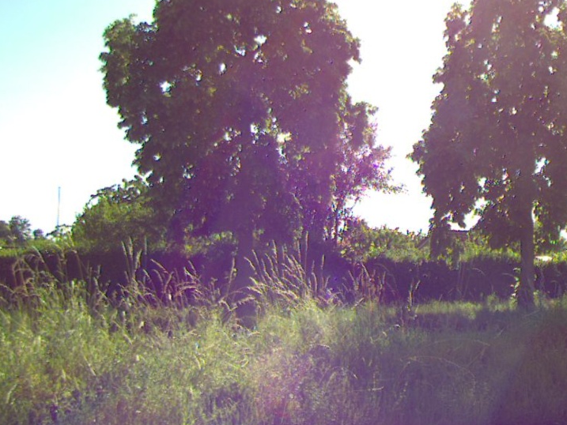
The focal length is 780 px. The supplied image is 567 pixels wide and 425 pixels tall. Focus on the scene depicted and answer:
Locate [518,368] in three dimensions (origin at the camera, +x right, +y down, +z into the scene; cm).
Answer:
(220, 140, 706)

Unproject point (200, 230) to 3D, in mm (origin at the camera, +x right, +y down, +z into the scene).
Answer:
(-2491, 536, 24106)

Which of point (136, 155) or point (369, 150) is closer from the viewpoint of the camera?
point (136, 155)

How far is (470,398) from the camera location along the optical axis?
6338mm

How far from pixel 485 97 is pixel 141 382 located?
27.7 m

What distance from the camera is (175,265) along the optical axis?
25622mm

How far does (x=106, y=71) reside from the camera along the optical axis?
74.3ft

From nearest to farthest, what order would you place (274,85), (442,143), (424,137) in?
(274,85) < (442,143) < (424,137)

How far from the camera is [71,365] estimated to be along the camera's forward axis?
5795 millimetres

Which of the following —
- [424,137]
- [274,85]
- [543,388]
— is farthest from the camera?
[424,137]

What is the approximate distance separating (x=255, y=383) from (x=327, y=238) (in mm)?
24189

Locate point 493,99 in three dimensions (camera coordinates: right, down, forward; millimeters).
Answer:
(7918, -4085, 28866)

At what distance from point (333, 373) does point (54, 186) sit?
2678 centimetres

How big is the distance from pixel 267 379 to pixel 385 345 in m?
1.55

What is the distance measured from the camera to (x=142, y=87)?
22.0 metres

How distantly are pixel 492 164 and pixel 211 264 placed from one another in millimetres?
10363

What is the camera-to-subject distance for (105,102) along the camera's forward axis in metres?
22.7

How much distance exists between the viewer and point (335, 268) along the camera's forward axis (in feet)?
92.1

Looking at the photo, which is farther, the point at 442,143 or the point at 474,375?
the point at 442,143

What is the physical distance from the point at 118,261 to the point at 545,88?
15.0 m

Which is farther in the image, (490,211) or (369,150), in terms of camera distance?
(369,150)

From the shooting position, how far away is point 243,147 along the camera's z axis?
22.3 metres

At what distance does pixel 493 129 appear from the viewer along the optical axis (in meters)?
28.7
